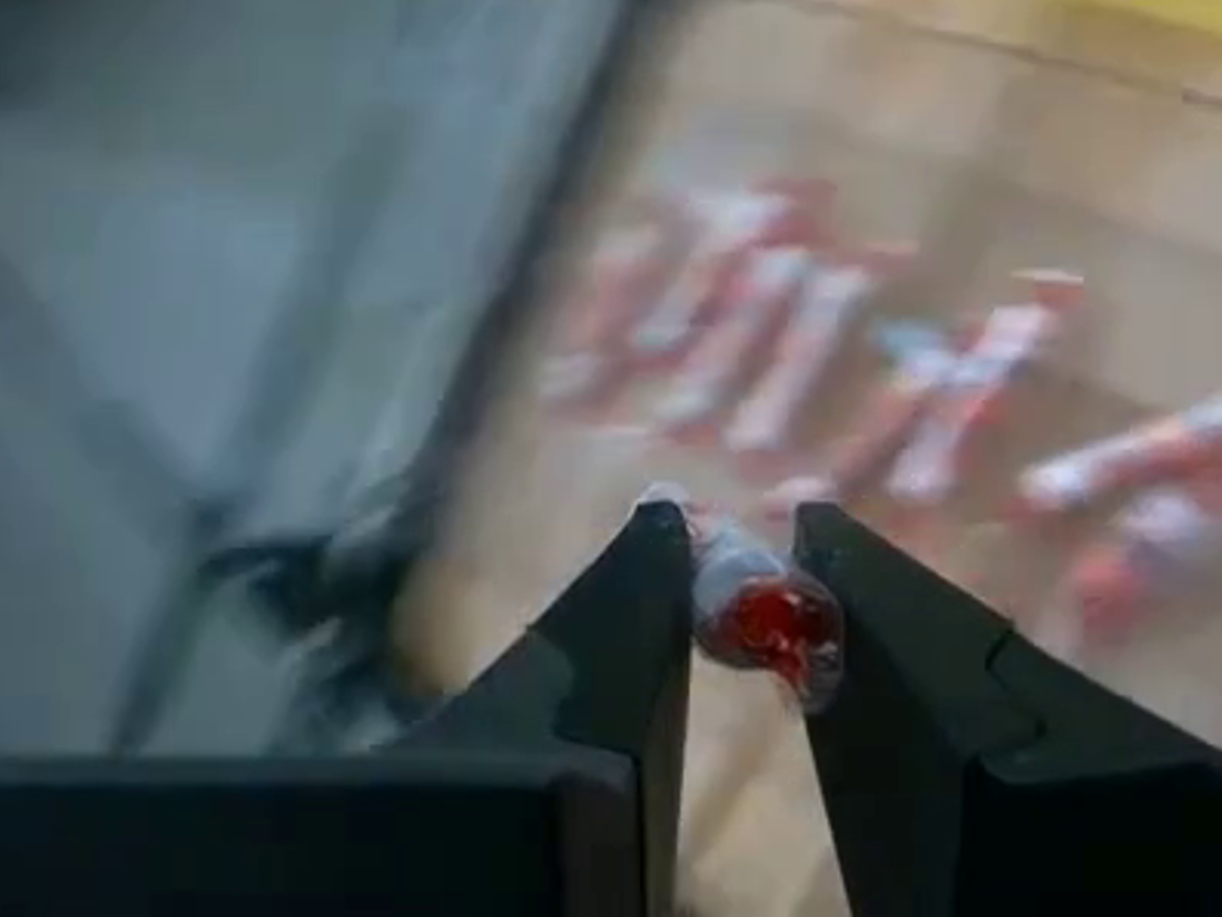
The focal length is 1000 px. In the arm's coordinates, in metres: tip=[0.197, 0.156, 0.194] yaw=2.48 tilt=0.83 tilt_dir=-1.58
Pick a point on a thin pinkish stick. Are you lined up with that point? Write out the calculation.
Thin pinkish stick: pixel (767, 616)
Spot straight below the gripper: (1095, 607)
Gap right in the image ≈ 0.011 m, after correcting for the viewing angle (in raw pixels, the point is left of the landing spot)
Gap up in the image ≈ -0.008 m
Image right, in the arm's axes = (cos(yaw), sin(yaw)) = (cos(2.48), sin(2.48)) = (-0.789, 0.614)
Image up, in the arm's axes = (-sin(yaw), cos(yaw)) = (-0.614, -0.789)
Move = gap right * image right + gap up * image up = 0.011 * (-0.789, 0.614) + (-0.008) * (-0.614, -0.789) = (-0.004, 0.013) m
New position = tip + move = (0.197, 0.156) + (-0.004, 0.013) = (0.193, 0.169) m
Distance to move = sqrt((-0.004)^2 + 0.013^2) = 0.014 m
Lined up (within 0.02 m)? 0.014 < 0.02, so yes
